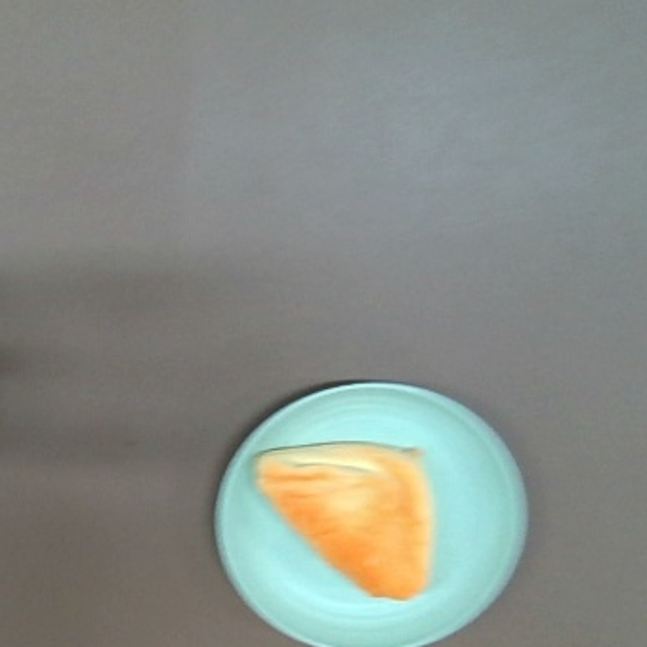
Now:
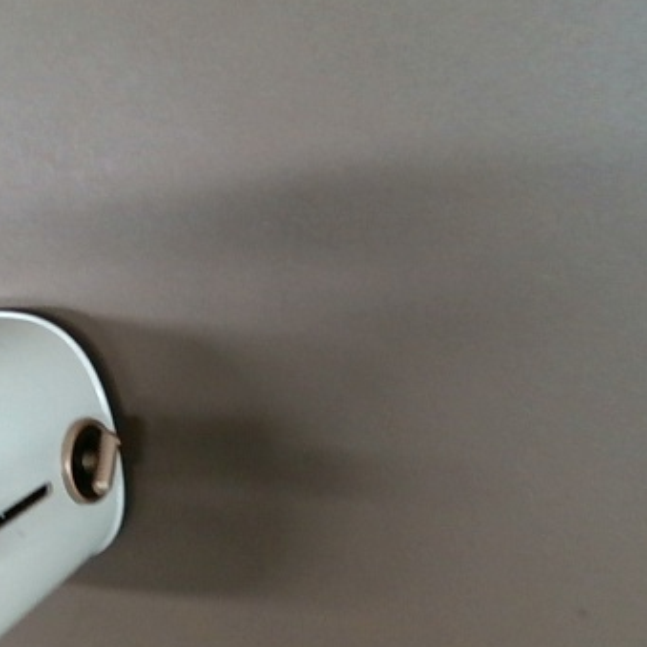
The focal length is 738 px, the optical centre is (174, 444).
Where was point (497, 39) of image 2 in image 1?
[74, 105]
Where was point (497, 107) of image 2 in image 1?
[75, 142]
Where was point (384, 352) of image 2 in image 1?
[19, 280]
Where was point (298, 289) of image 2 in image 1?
out of view
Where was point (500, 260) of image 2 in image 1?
[80, 229]
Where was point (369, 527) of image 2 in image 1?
[12, 397]
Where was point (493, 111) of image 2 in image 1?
[73, 144]
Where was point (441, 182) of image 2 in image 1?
[48, 180]
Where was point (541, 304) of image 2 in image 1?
[102, 256]
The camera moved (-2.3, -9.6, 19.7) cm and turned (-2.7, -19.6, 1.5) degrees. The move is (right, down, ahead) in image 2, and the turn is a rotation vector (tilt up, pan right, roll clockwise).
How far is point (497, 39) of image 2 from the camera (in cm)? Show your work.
Match in image 1: (74, 105)
Lens distortion: too large to triangulate
Estimated depth ≈ 25.0 cm
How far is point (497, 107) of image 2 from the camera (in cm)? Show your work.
Match in image 1: (75, 142)
Lens distortion: small
With the camera's turn undone = (75, 142) rotated by (2.7, 19.6, -1.5) degrees = (322, 96)
Disparity in x = 322 − 497 = -175 px
Pixels from centre = 322 − 174 = 148 px
Depth = (focal length × move right − pixels from centre × move ahead) ÷ disparity = (738 × (-2.3) − 148 × 19.7) ÷ (-175) = (-1697.4 − 2915.6) ÷ (-175) = -4613 ÷ (-175) = 26.4 cm
